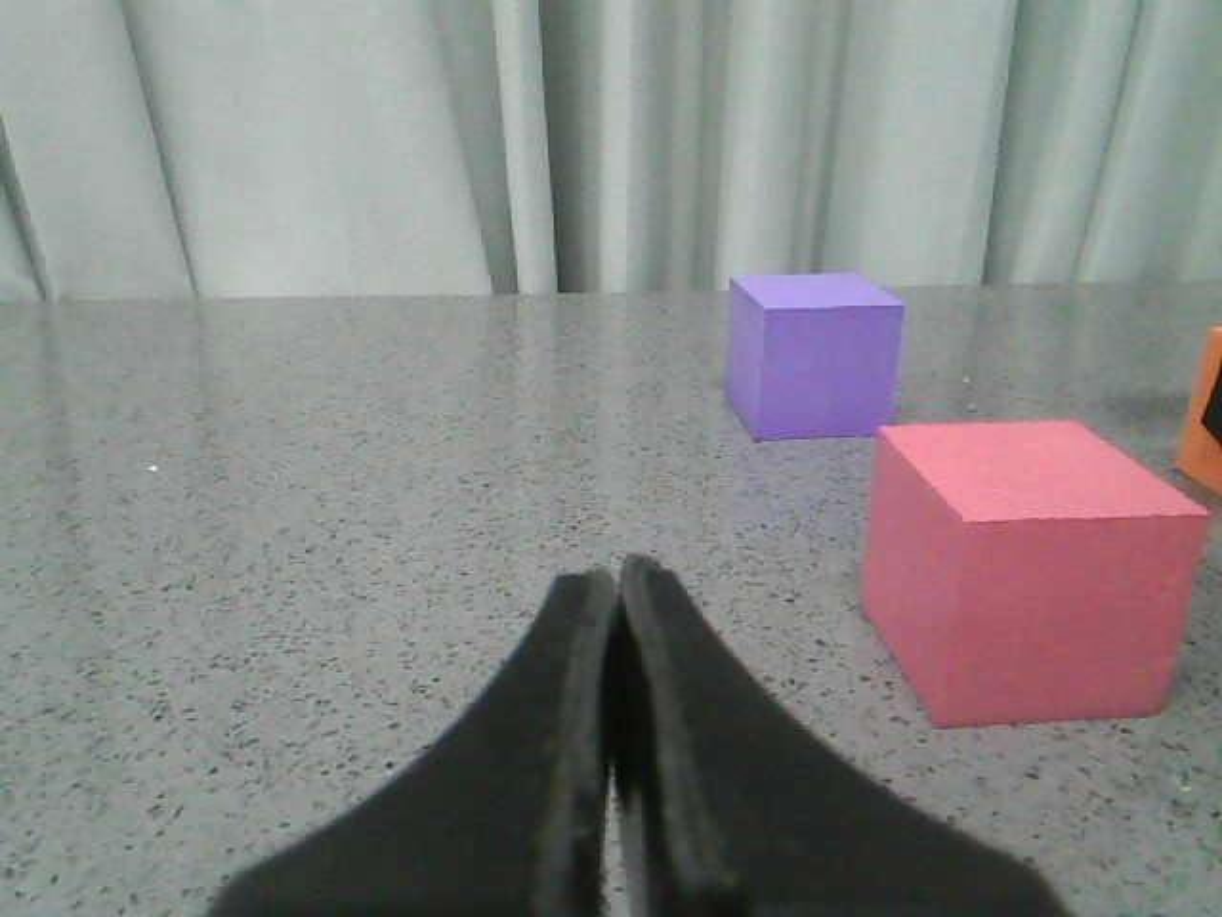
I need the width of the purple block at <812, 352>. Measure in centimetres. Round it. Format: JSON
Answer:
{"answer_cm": 8}
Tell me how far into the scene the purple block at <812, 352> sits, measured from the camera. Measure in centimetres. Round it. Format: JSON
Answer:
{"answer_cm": 40}
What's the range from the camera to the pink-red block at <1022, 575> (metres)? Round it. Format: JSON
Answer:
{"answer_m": 0.22}
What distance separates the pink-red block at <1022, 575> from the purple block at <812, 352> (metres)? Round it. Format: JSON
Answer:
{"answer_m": 0.19}
